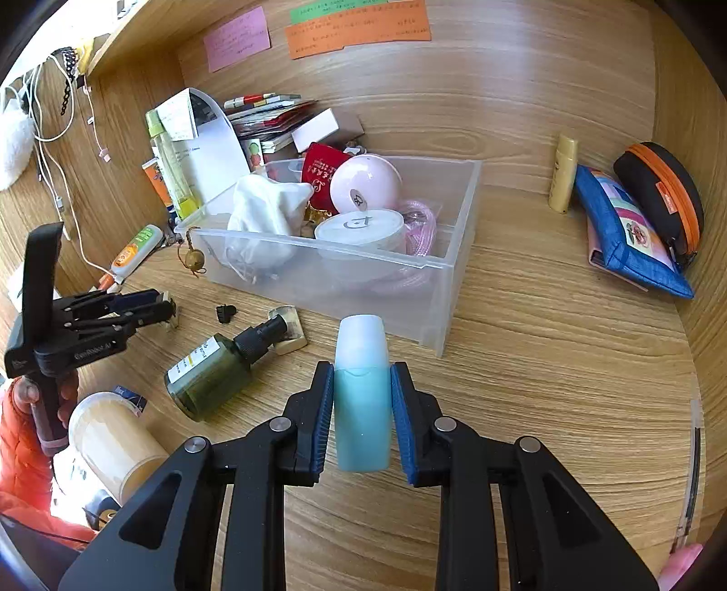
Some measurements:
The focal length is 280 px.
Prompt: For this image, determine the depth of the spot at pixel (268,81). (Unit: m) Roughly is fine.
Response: Approximately 0.34m.

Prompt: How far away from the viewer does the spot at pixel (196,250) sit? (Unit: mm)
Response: Approximately 222mm.

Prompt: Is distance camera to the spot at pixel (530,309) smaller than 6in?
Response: No.

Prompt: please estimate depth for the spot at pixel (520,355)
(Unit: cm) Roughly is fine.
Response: Approximately 17cm.

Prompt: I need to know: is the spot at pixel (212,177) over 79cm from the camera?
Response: No.

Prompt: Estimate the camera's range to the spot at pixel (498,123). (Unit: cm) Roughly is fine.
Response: Approximately 28cm.

